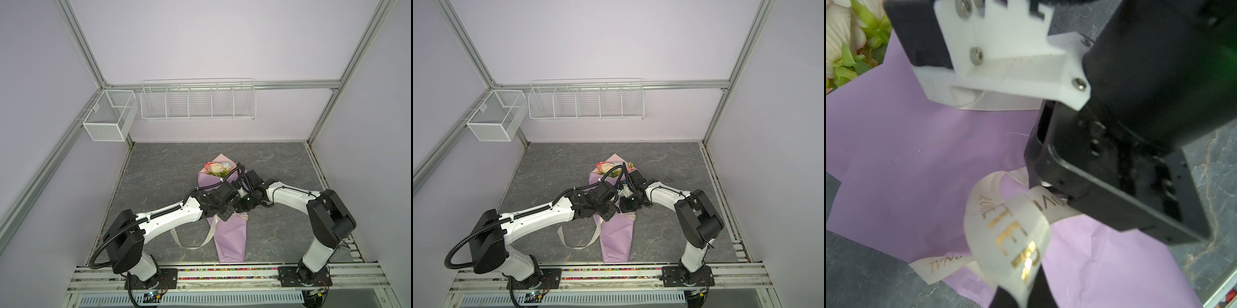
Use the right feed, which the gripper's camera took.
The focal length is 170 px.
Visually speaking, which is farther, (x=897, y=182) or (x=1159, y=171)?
(x=897, y=182)

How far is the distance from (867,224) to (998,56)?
0.203m

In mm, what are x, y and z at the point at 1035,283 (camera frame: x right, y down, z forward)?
(1, 46, 67)

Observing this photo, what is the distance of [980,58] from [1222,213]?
28.6cm

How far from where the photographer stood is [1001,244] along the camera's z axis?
0.232ft

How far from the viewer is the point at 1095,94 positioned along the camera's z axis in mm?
70

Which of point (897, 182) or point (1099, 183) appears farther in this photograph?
point (897, 182)

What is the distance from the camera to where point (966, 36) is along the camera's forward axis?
65 millimetres

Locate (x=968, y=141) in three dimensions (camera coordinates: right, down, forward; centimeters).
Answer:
(-6.8, -1.3, 18.0)

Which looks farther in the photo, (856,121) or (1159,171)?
(856,121)

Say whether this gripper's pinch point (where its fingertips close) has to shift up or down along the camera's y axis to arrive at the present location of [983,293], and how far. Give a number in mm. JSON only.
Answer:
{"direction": "down", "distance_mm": 76}

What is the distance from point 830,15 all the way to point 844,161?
131 mm

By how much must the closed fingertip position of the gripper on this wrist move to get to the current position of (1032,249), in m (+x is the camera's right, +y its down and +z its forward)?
(0.008, -0.013, -0.023)

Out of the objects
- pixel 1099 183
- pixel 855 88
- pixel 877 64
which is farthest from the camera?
pixel 877 64

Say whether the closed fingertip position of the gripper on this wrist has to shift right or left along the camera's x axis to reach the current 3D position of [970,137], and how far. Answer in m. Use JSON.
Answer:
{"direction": "left", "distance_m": 0.057}

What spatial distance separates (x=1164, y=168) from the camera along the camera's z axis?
2.90 inches

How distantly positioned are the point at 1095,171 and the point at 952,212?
16.2 cm

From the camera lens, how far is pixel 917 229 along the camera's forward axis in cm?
16.9

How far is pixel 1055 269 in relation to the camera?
0.573 feet

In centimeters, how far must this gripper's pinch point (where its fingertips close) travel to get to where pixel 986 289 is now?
11.0

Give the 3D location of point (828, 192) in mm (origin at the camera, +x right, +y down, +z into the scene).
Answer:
(-255, 45, 201)

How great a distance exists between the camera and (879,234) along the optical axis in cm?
16.4

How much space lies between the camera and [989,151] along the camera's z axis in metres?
0.181

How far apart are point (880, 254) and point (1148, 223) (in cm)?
27.5

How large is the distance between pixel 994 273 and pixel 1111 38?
90mm

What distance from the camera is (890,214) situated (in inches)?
6.52

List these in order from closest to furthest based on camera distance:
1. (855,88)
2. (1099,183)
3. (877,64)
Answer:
(1099,183) < (855,88) < (877,64)
